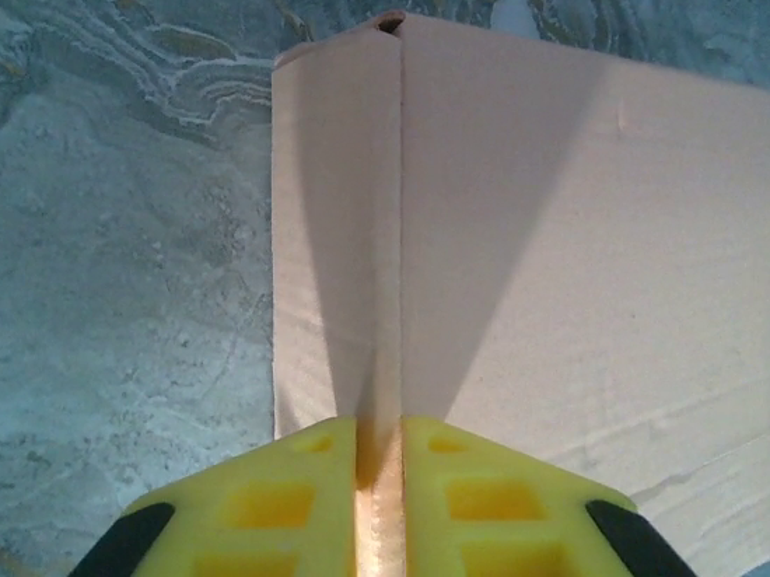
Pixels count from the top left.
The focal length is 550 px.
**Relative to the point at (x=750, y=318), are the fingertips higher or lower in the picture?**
Lower.

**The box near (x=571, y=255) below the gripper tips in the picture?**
No.

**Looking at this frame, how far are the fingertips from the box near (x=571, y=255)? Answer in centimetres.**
Approximately 5.5 cm.

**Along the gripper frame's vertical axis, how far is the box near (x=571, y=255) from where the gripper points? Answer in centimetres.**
Up by 2.1 cm.

